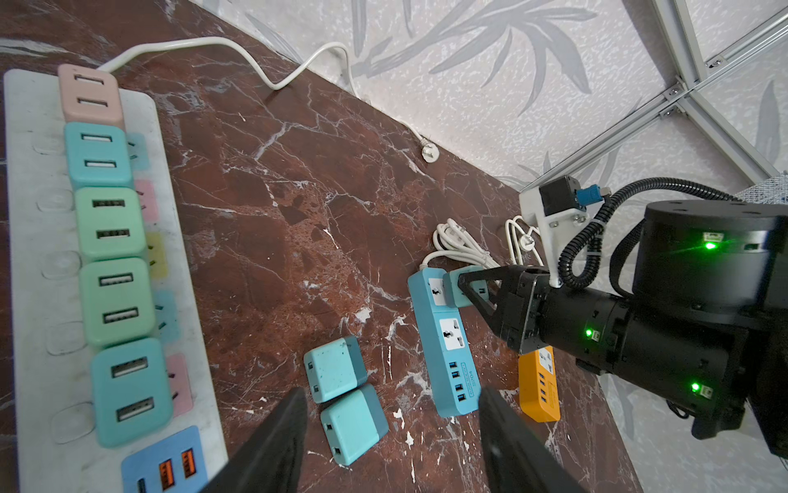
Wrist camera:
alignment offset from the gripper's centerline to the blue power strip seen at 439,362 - right: 5.3 cm and down: 16.4 cm
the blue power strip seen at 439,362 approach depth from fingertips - 16.0 cm
